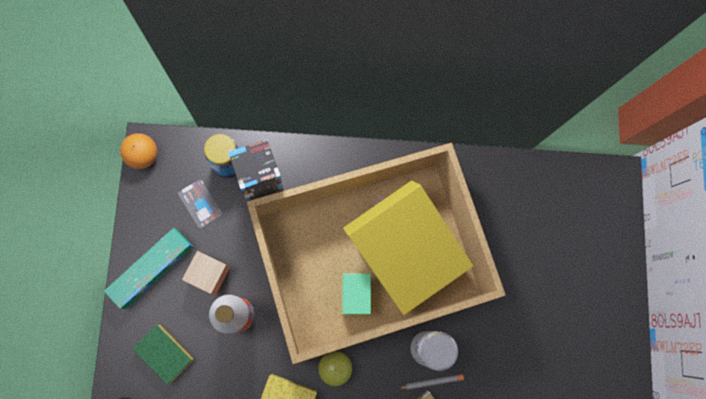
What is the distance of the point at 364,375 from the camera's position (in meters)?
1.16

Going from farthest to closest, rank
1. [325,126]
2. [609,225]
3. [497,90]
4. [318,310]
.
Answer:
[325,126] > [497,90] > [609,225] > [318,310]

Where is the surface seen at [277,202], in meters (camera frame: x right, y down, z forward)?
(-0.141, 0.005, 1.127)

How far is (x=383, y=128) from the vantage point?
6.203 ft

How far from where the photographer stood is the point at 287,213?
1.22 m

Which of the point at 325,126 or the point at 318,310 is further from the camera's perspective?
the point at 325,126

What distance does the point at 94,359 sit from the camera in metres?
1.80

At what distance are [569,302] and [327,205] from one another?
52.7cm

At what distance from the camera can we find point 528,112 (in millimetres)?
1692

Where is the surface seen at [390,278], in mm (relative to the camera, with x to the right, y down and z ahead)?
(68, 144, 1086)

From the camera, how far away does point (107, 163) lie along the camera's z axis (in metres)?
1.92

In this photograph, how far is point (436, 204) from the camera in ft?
4.06

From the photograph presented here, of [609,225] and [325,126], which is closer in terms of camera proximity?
[609,225]

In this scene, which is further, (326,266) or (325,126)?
(325,126)

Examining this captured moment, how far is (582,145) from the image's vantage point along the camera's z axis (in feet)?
6.69

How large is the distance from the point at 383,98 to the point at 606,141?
0.88 metres

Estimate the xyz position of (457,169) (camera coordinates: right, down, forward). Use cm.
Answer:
(19.7, -5.6, 113.4)

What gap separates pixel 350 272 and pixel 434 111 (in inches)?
27.52

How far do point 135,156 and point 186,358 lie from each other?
0.40m

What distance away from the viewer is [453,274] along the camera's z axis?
3.612 ft

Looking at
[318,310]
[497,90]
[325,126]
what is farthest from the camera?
[325,126]

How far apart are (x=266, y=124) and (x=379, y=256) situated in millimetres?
953

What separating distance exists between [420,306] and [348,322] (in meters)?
0.15
